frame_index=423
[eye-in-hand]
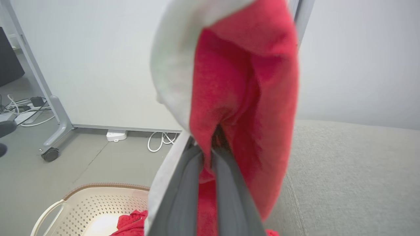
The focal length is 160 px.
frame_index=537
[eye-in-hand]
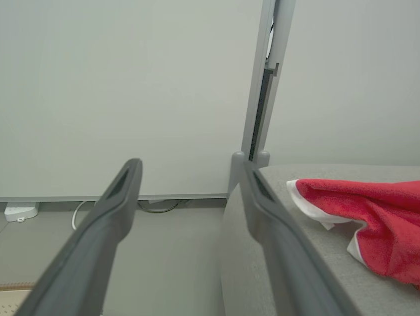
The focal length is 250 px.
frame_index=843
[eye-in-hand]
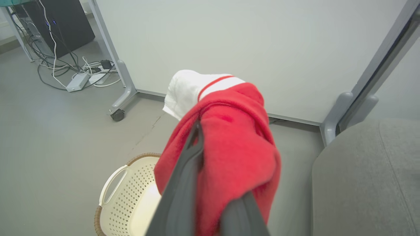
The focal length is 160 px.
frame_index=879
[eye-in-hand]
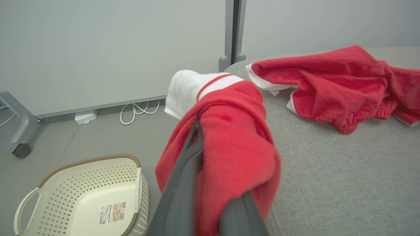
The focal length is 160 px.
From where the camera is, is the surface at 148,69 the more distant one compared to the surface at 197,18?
Yes
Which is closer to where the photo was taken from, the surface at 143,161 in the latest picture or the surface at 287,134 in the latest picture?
The surface at 287,134 in the latest picture
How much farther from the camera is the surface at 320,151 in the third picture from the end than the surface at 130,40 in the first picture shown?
219 mm
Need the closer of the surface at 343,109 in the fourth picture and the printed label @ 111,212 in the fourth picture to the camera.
The surface at 343,109 in the fourth picture
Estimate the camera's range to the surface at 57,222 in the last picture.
Approx. 429 mm
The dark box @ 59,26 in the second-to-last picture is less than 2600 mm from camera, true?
Yes
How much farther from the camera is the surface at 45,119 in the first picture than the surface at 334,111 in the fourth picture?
740 mm
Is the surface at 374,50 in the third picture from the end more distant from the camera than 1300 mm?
No
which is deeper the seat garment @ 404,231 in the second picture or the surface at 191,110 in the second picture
The surface at 191,110 in the second picture
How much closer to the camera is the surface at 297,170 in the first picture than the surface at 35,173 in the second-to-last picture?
319 mm
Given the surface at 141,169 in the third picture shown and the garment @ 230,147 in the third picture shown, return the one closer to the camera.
The garment @ 230,147 in the third picture shown
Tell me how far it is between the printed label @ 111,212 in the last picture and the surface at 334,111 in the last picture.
Approx. 620 mm
